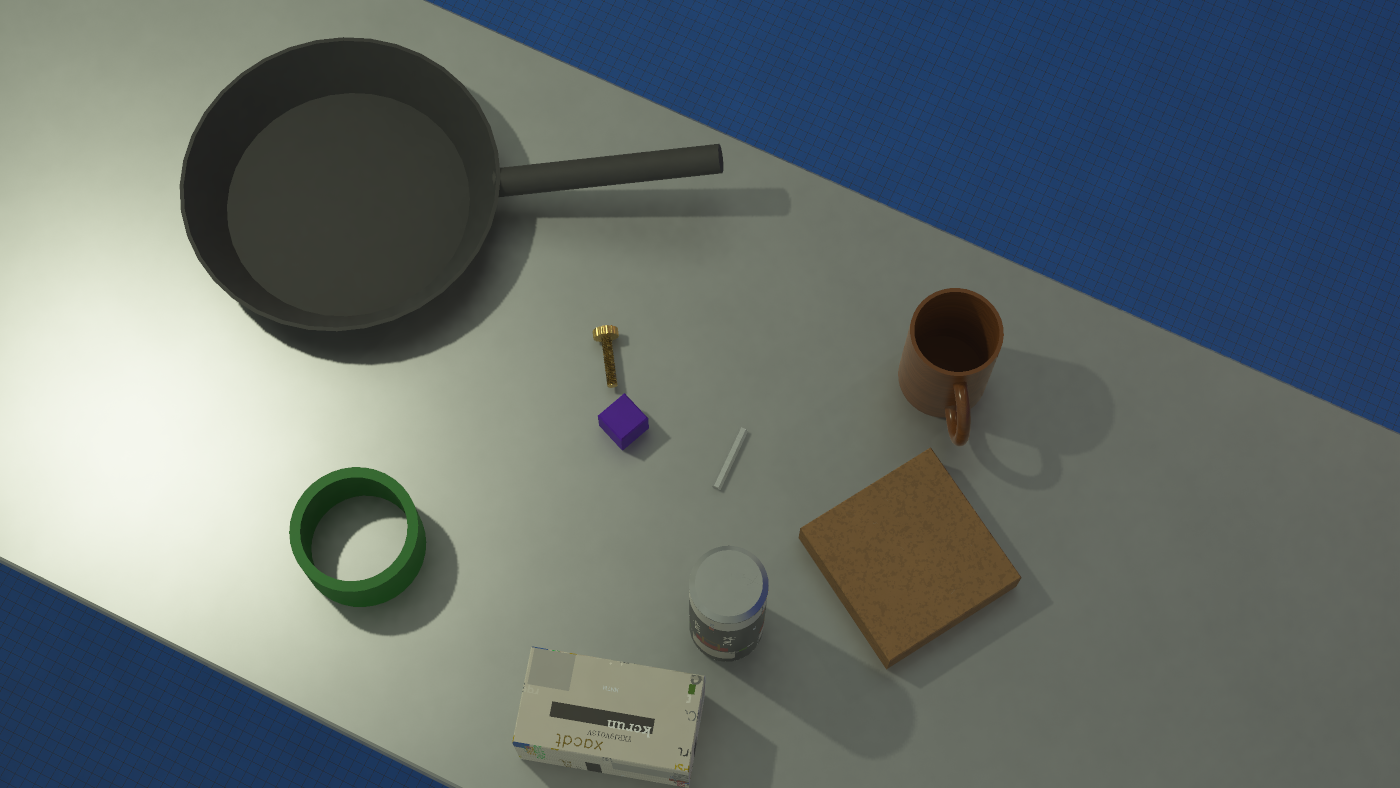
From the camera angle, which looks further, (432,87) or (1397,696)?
(432,87)

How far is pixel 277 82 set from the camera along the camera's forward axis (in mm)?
1674

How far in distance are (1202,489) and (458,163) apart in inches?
24.17

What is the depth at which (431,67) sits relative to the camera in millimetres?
1661

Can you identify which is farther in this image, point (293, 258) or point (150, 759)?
point (150, 759)

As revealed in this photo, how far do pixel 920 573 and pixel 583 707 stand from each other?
261 mm

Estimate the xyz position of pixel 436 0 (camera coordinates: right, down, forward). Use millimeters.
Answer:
(-323, -483, 2667)

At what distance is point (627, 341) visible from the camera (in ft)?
5.37

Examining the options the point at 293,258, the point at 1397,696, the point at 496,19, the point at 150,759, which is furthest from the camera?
the point at 496,19

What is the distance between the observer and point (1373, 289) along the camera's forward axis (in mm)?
2549

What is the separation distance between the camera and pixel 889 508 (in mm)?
1565

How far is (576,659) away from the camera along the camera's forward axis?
1487mm

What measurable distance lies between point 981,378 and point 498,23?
4.176 feet

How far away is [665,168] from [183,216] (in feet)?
1.18

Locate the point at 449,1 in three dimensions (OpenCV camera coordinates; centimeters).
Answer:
(-30.7, -48.1, 266.7)

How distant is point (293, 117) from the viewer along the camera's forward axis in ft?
5.54

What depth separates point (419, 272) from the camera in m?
1.65
